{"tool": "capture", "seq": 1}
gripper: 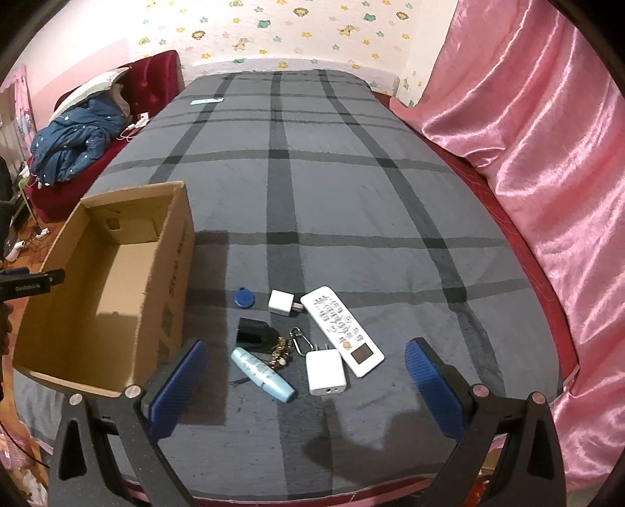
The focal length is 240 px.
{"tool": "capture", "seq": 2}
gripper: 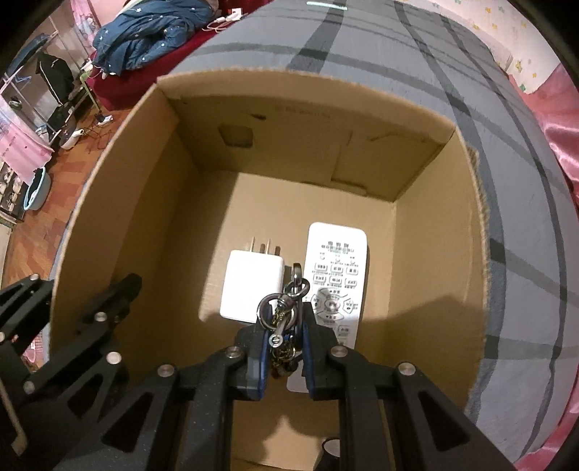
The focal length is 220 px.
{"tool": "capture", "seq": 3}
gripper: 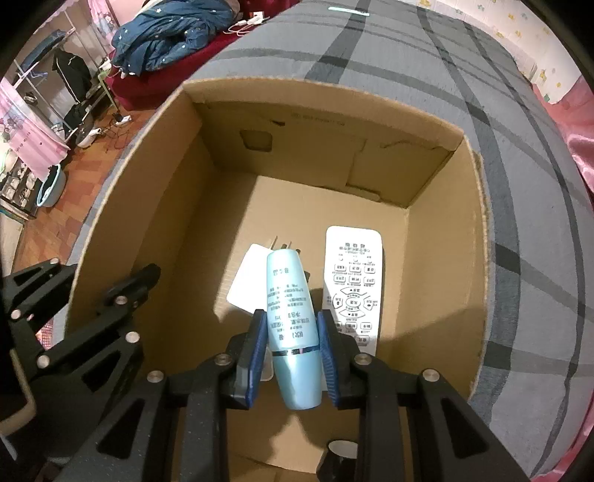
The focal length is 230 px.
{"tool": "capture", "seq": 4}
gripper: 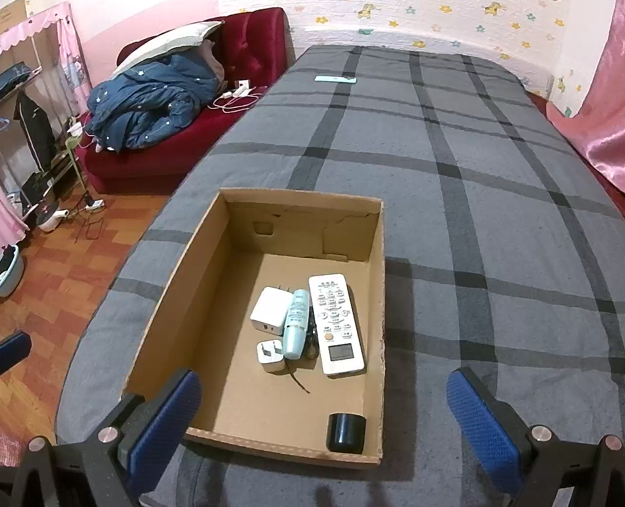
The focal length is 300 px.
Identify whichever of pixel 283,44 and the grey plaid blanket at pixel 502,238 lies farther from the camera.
pixel 283,44
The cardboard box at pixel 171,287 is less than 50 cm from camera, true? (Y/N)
Y
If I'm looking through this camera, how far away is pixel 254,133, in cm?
75.1
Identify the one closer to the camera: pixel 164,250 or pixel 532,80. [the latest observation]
pixel 164,250
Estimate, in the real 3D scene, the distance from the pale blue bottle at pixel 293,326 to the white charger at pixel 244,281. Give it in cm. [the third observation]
7.8
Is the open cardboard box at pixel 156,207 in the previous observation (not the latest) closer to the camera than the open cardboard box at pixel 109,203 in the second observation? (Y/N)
N
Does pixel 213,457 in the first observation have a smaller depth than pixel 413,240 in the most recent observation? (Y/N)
Y
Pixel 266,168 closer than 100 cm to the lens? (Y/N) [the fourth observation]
Y
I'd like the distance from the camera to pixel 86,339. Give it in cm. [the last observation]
36.2
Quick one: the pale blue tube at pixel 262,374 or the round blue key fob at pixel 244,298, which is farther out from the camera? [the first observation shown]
round blue key fob
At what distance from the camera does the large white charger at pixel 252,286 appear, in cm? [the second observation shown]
15.8
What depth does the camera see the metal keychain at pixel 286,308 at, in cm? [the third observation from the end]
11.3
